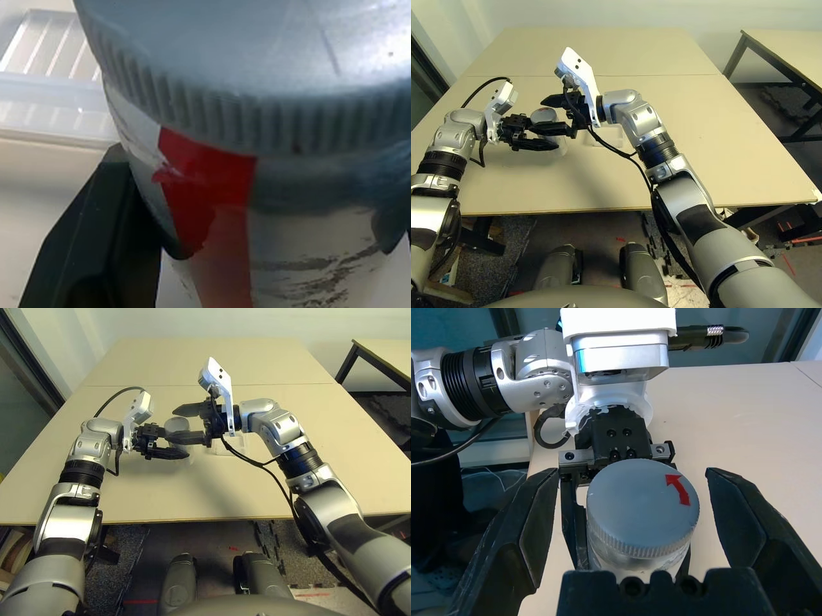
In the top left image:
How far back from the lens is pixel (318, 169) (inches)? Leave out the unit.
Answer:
2.4
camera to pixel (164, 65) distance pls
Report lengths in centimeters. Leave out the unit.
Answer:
5.6
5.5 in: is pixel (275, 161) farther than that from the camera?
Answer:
No
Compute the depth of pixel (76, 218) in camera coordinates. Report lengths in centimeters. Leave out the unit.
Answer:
9.2
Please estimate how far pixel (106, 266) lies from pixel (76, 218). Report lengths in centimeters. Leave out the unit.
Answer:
1.3
